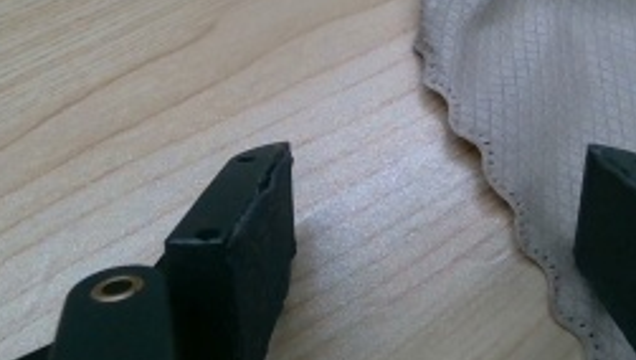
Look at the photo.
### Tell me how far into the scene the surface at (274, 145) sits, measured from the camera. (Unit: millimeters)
95 millimeters.

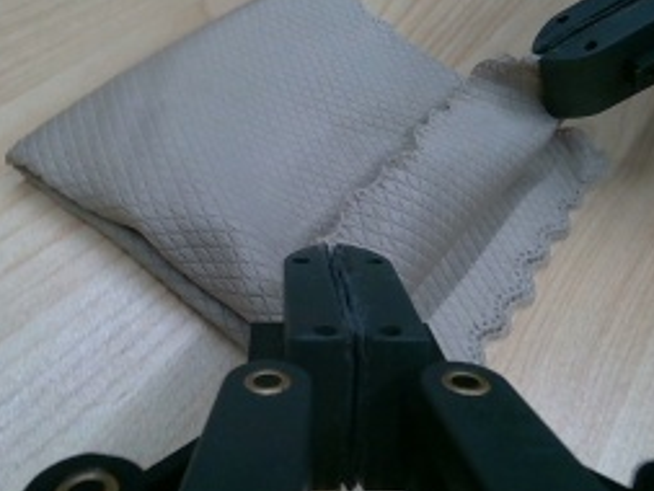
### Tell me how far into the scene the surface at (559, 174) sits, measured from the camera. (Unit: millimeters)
179 millimeters.

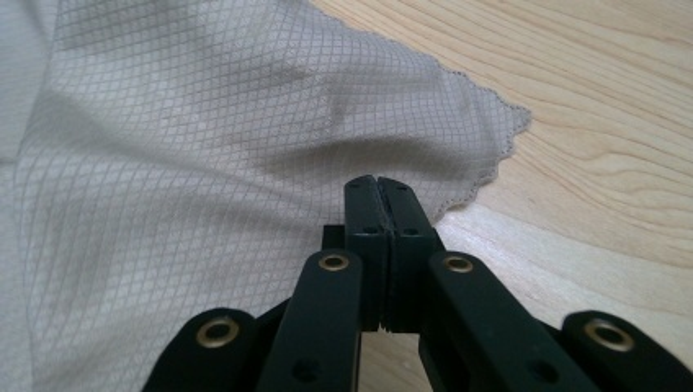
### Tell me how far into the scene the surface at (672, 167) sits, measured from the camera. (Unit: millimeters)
130 millimeters.

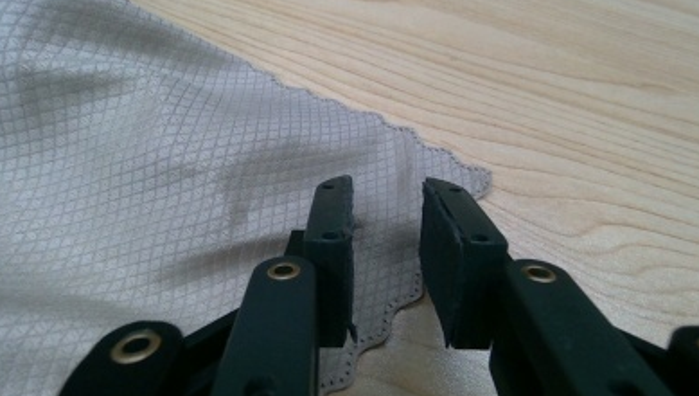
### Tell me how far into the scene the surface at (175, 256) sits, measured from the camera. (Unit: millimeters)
92 millimeters.

